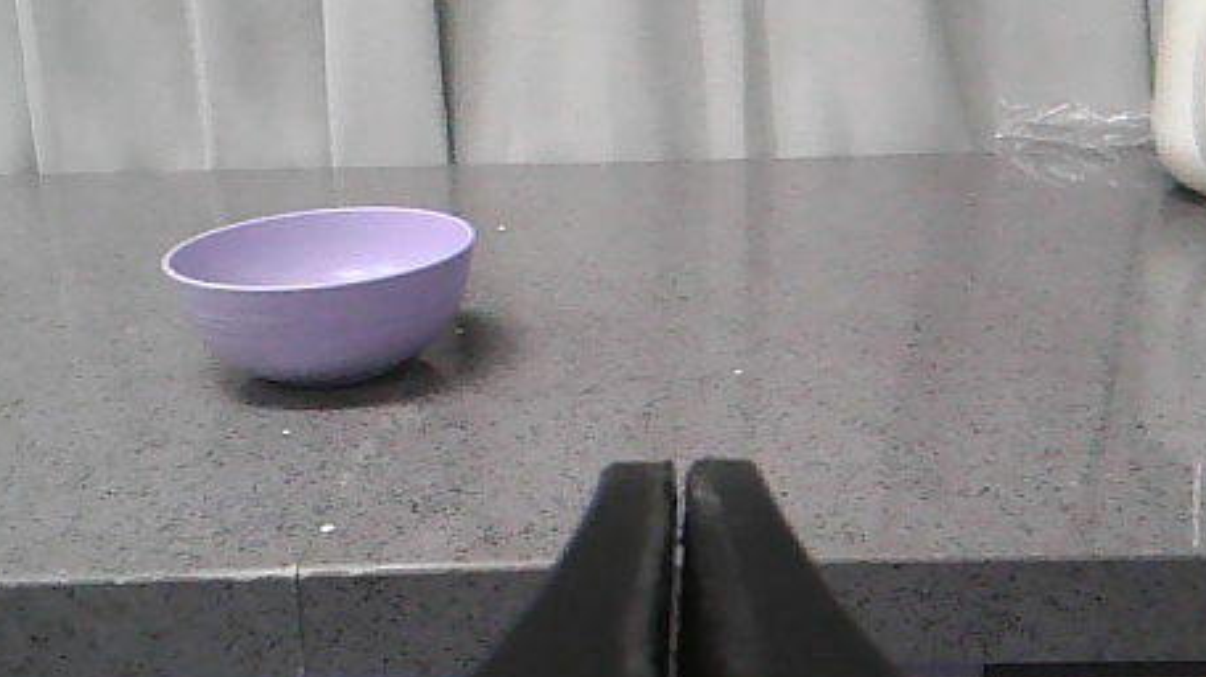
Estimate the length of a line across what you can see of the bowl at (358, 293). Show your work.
Physical span ≈ 11.3 cm
Opposite edges: (187, 308), (463, 285)
Span in the image = √((463 − 187)² + (308 − 285)²) = 277 px
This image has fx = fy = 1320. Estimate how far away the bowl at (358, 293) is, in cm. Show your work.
Depth = focal length × physical span ÷ span in the image = 1320 × 11.3 ÷ 277 = 53.8 cm
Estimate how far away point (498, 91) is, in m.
1.05
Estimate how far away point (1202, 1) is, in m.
0.80
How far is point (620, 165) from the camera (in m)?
1.03
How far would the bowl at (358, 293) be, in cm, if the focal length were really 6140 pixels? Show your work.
Depth = focal length × physical span ÷ span in the image = 6140 × 11.3 ÷ 277 = 250.5 cm
